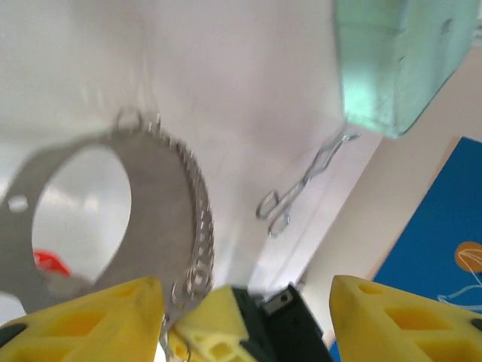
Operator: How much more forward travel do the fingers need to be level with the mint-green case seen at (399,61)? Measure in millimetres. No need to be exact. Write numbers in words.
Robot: Three hundred nine millimetres
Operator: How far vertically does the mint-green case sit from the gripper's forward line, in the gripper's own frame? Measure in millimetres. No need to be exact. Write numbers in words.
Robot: Forty-eight millimetres up
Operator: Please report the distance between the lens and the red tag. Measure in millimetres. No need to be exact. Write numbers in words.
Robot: Two hundred forty-eight millimetres
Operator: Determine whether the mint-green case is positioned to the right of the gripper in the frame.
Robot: Yes
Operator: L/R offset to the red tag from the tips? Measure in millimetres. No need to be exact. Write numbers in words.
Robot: One hundred sixty-six millimetres to the left
